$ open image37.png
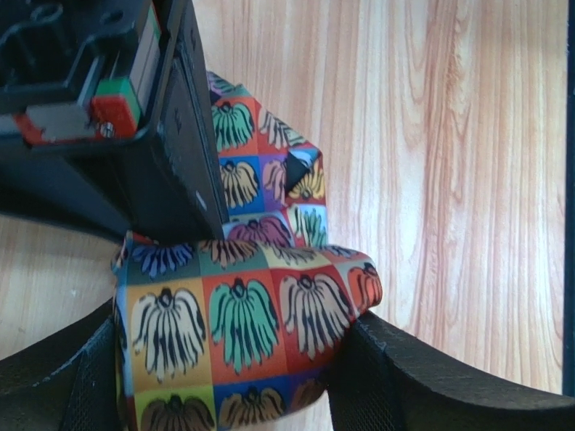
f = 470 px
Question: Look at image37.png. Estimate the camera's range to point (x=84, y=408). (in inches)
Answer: 3 inches

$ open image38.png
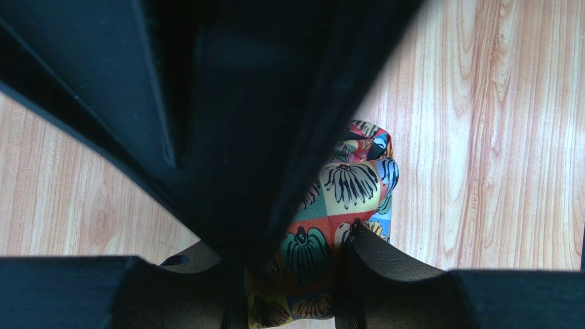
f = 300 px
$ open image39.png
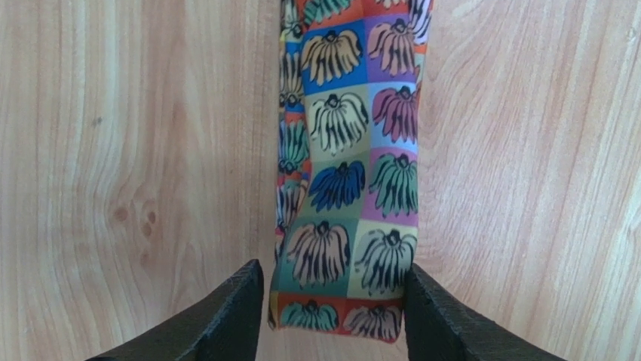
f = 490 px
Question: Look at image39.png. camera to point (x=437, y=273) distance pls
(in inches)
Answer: 7 inches

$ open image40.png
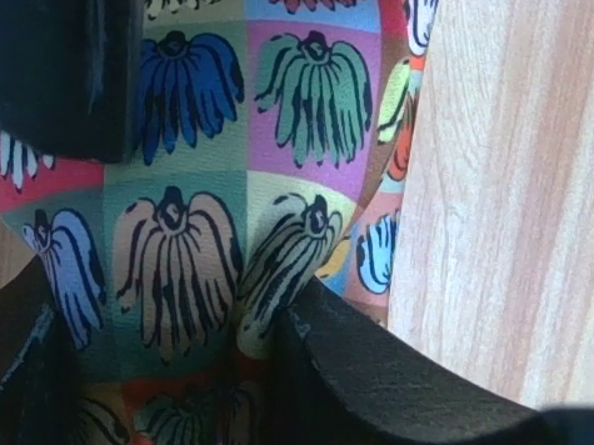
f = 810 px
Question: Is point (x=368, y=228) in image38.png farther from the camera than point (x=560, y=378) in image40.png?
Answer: no

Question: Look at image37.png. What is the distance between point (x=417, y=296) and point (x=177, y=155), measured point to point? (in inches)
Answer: 5 inches

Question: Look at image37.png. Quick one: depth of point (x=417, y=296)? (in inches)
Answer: 8 inches

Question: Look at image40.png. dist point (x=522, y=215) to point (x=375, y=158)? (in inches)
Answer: 3 inches

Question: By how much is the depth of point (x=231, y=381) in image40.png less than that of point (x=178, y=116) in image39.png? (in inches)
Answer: 3 inches

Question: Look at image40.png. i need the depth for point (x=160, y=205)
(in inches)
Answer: 4 inches

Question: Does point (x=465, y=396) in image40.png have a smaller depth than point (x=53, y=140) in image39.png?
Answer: yes

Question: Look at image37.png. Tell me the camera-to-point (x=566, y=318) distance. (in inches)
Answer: 8 inches

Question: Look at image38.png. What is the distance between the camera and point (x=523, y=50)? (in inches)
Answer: 6 inches

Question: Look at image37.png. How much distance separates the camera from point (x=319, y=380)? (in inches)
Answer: 4 inches

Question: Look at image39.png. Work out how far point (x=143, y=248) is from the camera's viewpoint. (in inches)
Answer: 7 inches

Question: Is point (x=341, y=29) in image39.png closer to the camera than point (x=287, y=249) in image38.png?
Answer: no

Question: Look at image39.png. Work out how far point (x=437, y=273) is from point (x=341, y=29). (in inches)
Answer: 4 inches

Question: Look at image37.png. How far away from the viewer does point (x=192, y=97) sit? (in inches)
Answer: 4 inches

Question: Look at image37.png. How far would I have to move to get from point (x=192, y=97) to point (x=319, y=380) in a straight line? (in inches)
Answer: 3 inches

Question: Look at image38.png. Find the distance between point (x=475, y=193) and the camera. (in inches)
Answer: 6 inches

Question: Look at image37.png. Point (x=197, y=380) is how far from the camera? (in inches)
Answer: 4 inches

